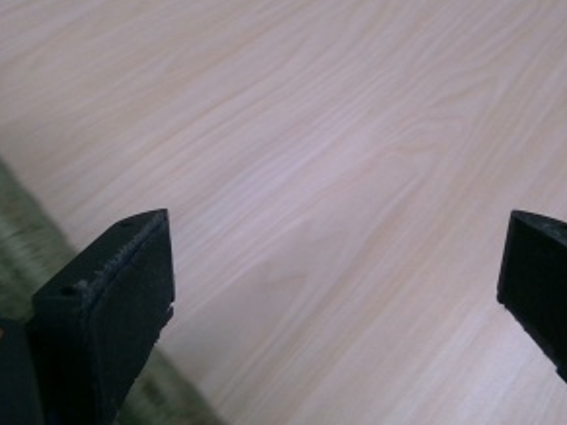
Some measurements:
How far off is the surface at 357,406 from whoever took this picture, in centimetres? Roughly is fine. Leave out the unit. 23
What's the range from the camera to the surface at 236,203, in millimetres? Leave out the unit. 279
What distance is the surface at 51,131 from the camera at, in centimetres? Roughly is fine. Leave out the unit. 30
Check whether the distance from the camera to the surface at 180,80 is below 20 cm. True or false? false
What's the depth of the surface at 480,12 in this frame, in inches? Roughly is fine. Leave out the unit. 15
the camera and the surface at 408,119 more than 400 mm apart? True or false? false
